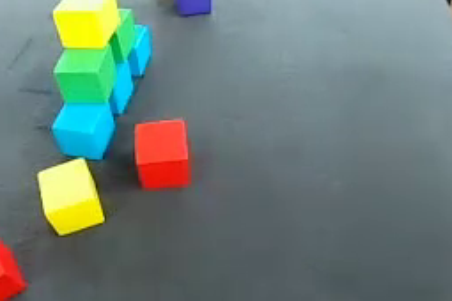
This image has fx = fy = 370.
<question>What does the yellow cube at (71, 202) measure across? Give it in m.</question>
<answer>0.031</answer>
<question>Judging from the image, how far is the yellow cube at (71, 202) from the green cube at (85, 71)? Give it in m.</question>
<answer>0.081</answer>
